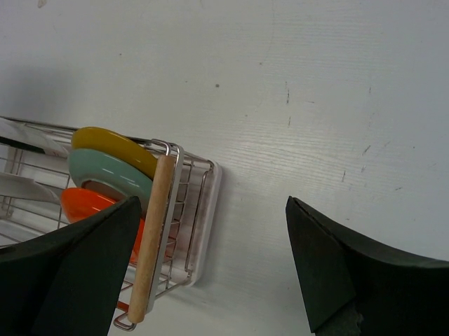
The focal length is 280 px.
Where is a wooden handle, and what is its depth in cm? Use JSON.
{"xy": [147, 259], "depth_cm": 23.4}
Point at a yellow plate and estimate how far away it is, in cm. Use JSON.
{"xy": [103, 140], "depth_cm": 29.3}
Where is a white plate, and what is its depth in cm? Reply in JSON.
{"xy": [16, 134], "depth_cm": 33.7}
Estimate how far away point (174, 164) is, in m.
0.243
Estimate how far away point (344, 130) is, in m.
0.361
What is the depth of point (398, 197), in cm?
33.2
